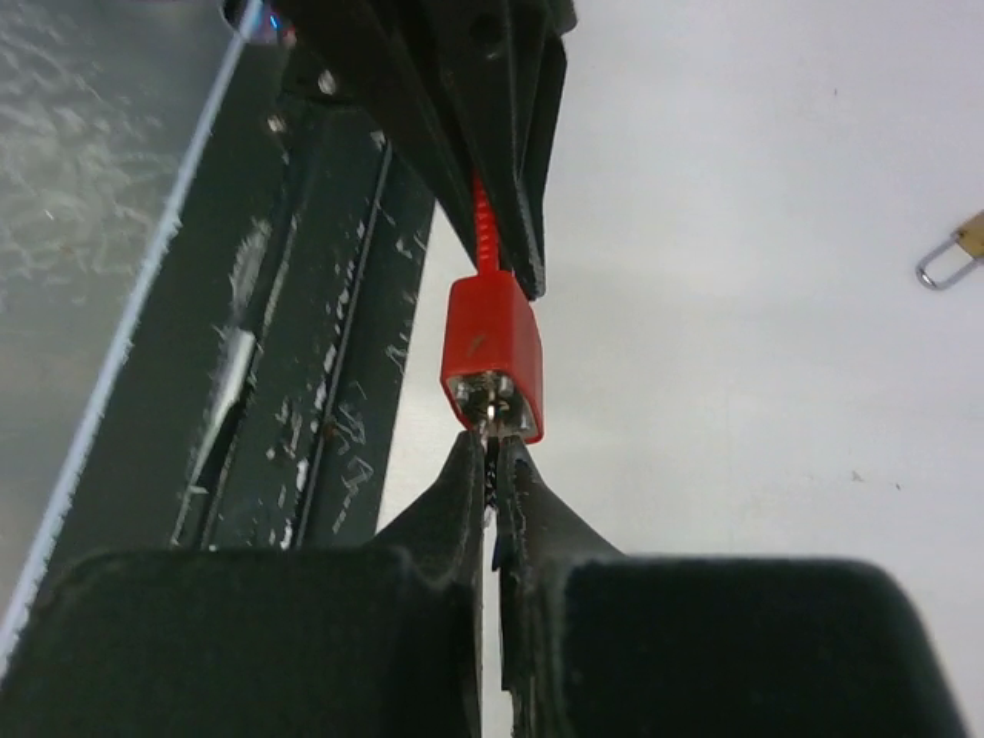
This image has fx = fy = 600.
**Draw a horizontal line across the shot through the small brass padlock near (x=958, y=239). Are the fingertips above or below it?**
Below

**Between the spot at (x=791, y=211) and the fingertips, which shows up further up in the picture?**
The spot at (x=791, y=211)

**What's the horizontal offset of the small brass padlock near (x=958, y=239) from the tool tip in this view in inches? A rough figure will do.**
Right by 12 in

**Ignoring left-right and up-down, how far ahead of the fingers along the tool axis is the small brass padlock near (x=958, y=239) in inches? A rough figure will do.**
10 in

